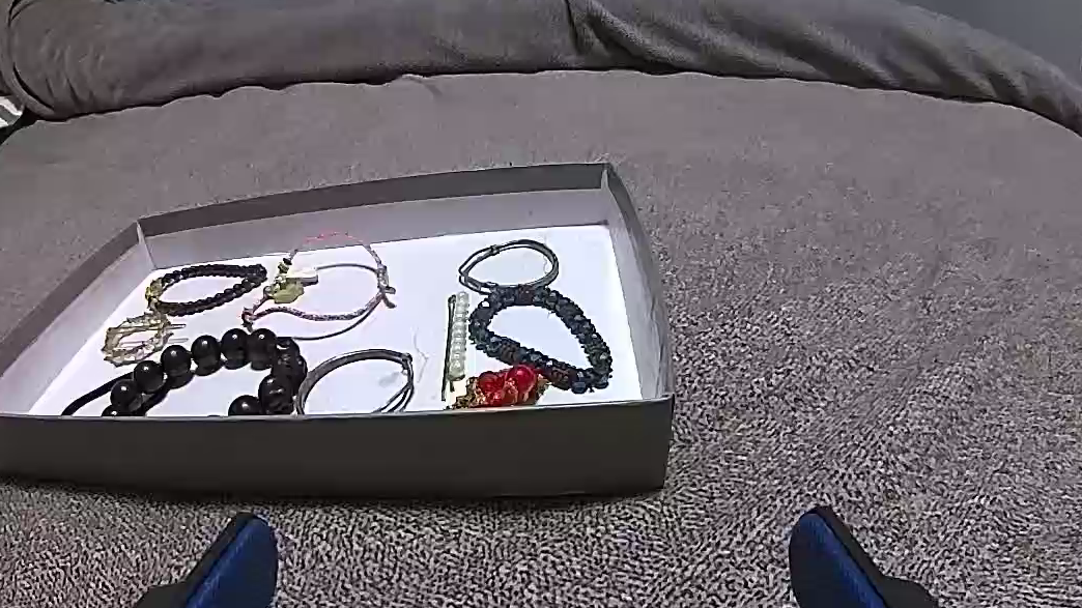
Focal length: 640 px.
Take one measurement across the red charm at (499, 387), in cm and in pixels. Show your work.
Physical size ~ 3.2 cm
Edges: (464, 391), (549, 382)
Size in pixels = sqrt((549 - 464)**2 + (391 - 382)**2) = 85 px
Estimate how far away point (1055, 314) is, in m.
0.246
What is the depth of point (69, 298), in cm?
28.2
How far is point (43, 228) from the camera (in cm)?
43.7
